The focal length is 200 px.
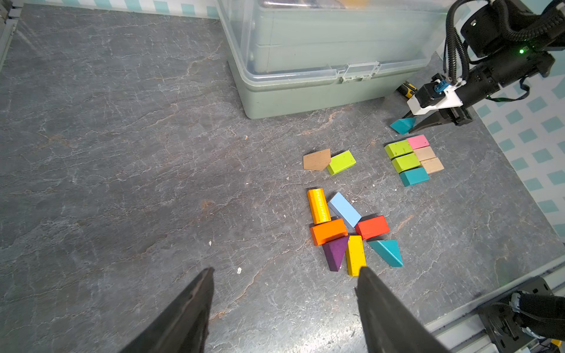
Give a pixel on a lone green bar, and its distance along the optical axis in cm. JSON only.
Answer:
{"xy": [342, 161], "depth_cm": 39.9}

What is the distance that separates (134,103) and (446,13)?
0.591 metres

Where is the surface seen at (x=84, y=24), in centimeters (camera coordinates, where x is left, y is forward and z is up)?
(41.7, 40.8, 28.5)

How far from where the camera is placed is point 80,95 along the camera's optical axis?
0.349 meters

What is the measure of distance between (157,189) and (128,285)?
12.8 centimetres

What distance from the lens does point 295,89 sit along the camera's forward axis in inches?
13.67

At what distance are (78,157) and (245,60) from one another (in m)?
0.300

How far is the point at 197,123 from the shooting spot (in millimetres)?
379

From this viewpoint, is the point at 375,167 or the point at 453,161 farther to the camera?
the point at 453,161

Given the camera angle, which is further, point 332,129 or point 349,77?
point 332,129

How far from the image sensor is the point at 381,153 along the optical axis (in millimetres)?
455

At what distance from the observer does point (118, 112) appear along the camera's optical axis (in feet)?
1.157

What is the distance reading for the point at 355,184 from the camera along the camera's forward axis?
40.5cm

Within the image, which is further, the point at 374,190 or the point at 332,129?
the point at 332,129

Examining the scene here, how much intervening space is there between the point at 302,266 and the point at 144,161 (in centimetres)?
30.8

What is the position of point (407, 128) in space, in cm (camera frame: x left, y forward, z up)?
(-29.0, 46.6, 9.3)

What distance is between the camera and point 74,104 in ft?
1.117

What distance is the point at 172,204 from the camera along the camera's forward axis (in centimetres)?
31.5
